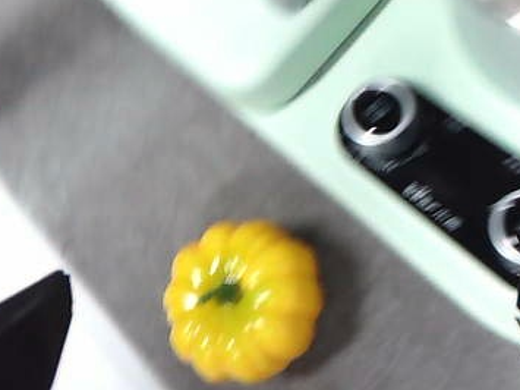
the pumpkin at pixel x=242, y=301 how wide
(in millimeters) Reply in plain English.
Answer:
Side to side, the width of the pumpkin at pixel x=242, y=301 is about 80 millimeters.
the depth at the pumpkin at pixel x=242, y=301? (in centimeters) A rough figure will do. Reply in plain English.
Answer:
The pumpkin at pixel x=242, y=301 lies at roughly 32 centimeters from the camera.
